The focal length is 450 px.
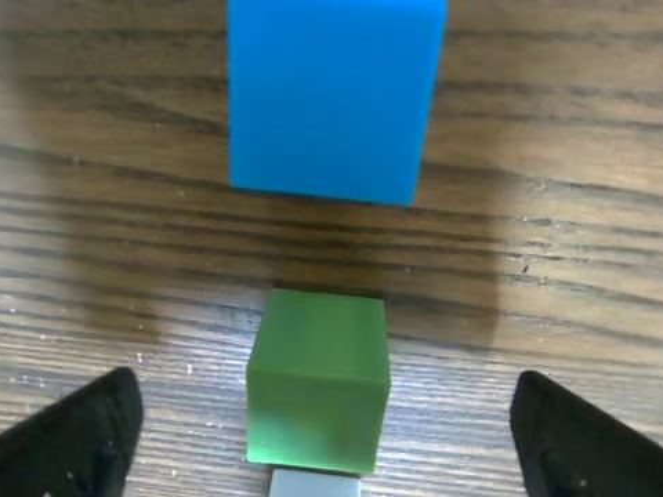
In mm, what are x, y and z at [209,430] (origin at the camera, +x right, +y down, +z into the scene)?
(-34, 51, 125)

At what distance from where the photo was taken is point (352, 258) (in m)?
0.099

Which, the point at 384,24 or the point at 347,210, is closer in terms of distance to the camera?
the point at 384,24

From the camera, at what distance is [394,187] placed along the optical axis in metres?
0.069

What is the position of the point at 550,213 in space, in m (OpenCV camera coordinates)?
(0.045, -0.007, 0.092)

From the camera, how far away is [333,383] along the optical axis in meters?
0.080

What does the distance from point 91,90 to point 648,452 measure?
0.362ft

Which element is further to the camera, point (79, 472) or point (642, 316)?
point (642, 316)

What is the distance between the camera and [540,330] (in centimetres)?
10.5

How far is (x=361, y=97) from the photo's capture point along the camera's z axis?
6.3 centimetres

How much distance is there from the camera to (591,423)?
7.3 centimetres

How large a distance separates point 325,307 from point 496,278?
1.50 inches

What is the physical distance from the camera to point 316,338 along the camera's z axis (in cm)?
8.9

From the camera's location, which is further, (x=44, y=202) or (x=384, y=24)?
(x=44, y=202)

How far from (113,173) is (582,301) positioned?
10.5cm

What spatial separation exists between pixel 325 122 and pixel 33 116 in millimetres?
63

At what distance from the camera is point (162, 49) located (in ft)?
0.268
